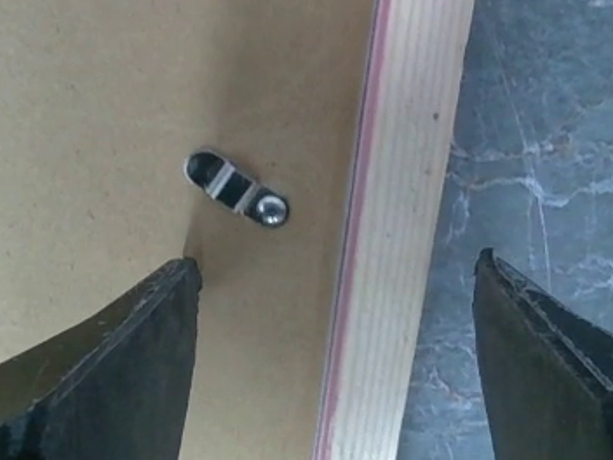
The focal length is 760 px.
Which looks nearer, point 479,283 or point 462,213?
point 479,283

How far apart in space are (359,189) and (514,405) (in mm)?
62

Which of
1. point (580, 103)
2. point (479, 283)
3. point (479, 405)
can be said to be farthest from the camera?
point (479, 405)

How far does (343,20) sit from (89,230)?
0.068m

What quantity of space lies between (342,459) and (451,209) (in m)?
0.065

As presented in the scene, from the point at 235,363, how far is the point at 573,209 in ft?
0.277

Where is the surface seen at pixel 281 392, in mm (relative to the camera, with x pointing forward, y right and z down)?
(178, -6, 38)

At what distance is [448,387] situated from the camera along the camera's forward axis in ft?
0.598

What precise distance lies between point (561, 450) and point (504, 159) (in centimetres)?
8.6

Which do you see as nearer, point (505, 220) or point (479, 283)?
point (479, 283)

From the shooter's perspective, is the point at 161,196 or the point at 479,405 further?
the point at 479,405

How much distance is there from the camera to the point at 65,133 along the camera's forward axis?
15.2 centimetres

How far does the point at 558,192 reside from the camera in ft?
0.548

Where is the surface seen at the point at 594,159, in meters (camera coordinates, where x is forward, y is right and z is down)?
(0.165, 0.065, -0.016)

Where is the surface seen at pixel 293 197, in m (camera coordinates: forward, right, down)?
(0.162, -0.003, -0.007)

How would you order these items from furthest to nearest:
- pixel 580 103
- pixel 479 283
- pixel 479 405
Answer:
pixel 479 405, pixel 580 103, pixel 479 283

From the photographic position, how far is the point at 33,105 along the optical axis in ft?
0.491

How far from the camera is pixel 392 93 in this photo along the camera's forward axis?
0.501 ft

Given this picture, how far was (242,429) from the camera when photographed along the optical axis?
18.1cm

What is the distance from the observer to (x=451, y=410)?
185mm

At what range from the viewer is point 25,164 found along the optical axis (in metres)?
0.154

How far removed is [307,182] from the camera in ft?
0.527

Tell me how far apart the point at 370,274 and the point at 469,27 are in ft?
0.186
